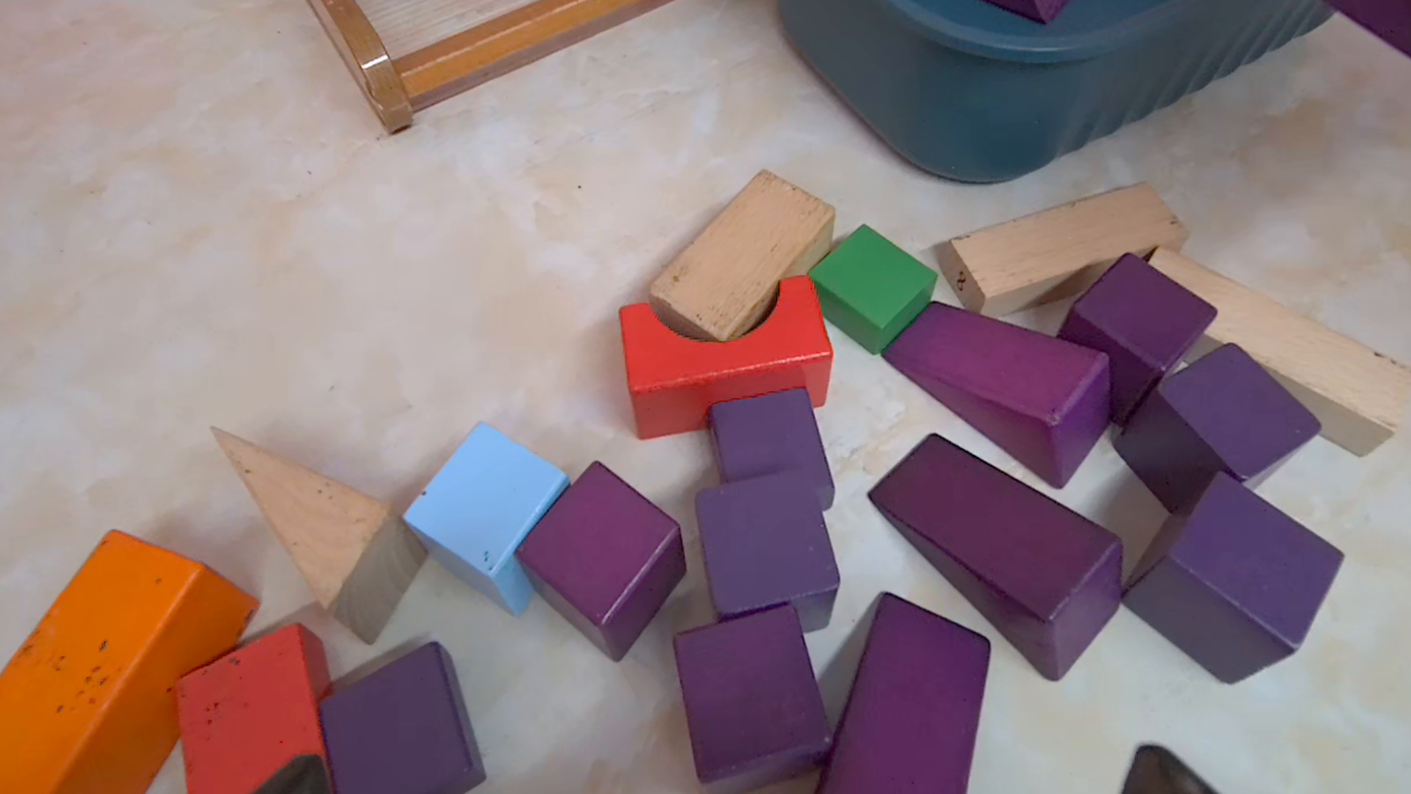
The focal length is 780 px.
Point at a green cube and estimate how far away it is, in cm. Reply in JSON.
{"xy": [873, 285], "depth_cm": 24.4}
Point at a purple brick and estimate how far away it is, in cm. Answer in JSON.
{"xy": [1035, 565], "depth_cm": 19.0}
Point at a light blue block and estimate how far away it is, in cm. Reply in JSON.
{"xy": [488, 497], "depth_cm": 19.3}
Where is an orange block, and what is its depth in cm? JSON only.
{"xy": [56, 752], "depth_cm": 16.5}
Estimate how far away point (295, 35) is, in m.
0.351
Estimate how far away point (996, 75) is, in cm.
23.7
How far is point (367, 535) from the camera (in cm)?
18.9
